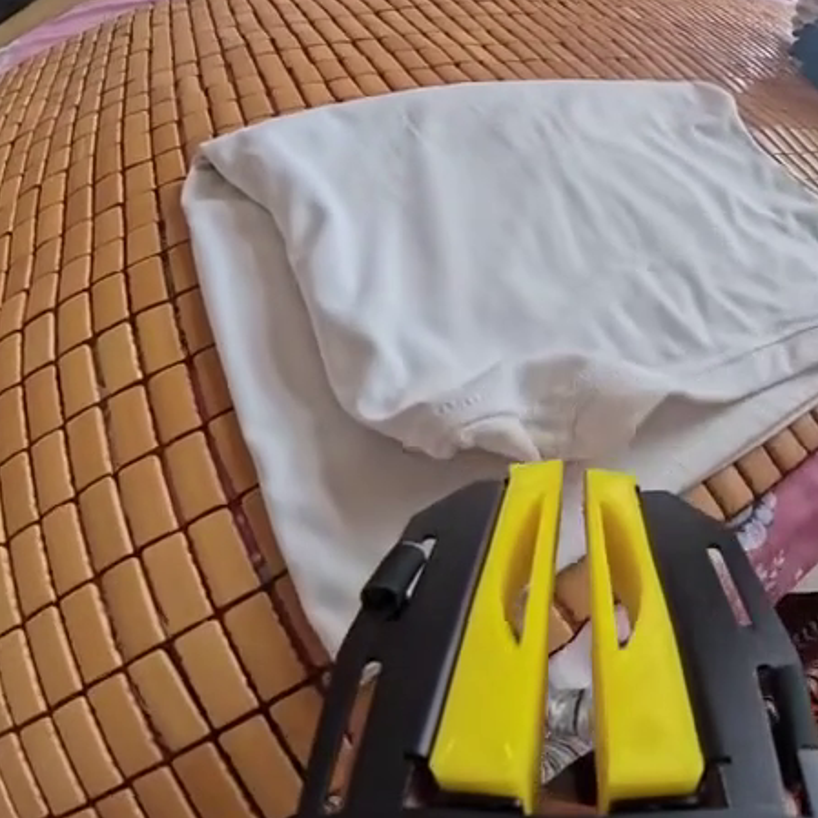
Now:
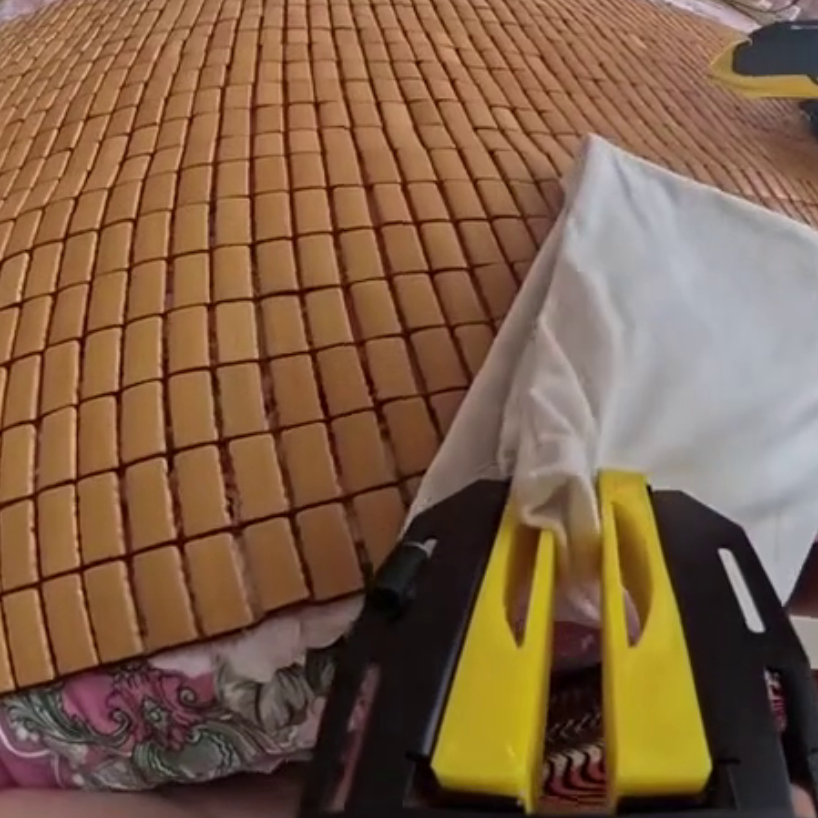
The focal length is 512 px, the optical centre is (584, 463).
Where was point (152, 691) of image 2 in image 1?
hidden
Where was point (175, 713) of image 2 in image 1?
hidden
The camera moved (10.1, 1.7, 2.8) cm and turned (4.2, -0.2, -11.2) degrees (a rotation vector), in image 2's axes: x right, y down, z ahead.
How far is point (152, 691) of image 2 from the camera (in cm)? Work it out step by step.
Same point in image 1: hidden, so can't triangulate
Estimated depth ≈ 14.3 cm
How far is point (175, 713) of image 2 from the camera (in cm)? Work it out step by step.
Same point in image 1: hidden, so can't triangulate
Estimated depth ≈ 14.9 cm
